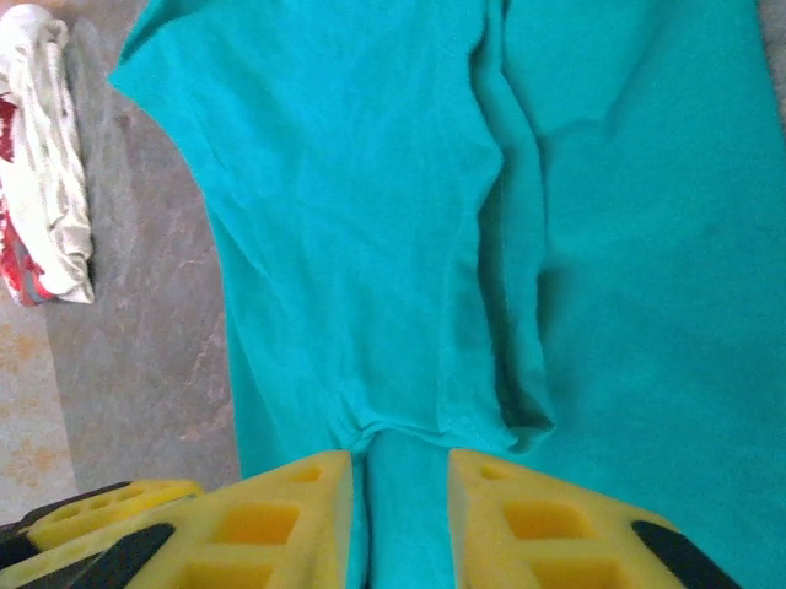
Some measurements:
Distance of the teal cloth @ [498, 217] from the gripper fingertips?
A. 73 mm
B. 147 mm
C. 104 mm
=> A. 73 mm
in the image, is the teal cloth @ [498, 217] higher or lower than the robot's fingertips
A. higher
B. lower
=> A. higher
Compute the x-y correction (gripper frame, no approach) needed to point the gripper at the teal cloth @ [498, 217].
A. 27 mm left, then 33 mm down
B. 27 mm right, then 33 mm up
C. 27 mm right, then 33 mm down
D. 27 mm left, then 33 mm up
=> B. 27 mm right, then 33 mm up
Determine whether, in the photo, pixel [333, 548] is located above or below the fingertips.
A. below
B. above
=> A. below
